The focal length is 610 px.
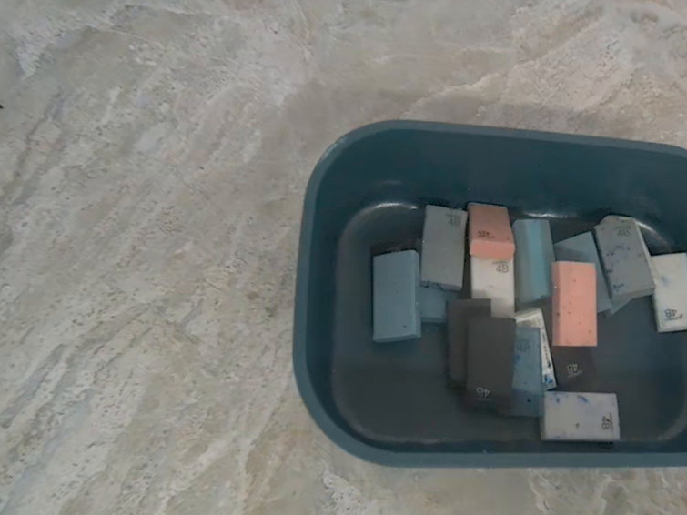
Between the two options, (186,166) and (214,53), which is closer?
(186,166)

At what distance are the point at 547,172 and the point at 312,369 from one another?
0.560 feet

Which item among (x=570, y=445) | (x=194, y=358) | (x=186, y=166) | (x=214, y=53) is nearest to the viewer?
(x=570, y=445)

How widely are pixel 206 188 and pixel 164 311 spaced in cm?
7.1

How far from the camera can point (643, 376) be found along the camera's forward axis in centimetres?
33.5

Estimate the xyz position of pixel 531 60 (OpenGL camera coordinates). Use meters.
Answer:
(0.134, 0.130, -0.415)

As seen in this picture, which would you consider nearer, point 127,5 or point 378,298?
point 378,298

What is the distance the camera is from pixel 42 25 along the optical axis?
1.372ft

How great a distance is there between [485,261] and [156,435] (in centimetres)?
19.0

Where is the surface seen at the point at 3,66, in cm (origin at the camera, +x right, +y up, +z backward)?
(-19.0, 10.3, -40.7)

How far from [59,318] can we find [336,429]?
170 millimetres

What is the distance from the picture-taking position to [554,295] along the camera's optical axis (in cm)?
32.2

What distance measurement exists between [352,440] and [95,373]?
0.493 feet

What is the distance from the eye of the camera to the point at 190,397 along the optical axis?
33.9cm

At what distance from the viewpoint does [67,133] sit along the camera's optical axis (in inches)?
15.44

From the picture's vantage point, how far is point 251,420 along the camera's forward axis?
335 mm

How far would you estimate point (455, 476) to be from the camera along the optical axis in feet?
1.057

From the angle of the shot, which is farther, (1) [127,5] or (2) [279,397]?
(1) [127,5]

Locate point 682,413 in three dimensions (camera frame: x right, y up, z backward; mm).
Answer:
(199, -86, -325)

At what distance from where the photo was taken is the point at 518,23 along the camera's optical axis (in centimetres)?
42.6

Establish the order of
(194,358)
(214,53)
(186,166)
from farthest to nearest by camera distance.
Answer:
(214,53) > (186,166) > (194,358)

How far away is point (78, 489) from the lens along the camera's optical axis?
32.6cm

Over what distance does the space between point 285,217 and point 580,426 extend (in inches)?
7.99
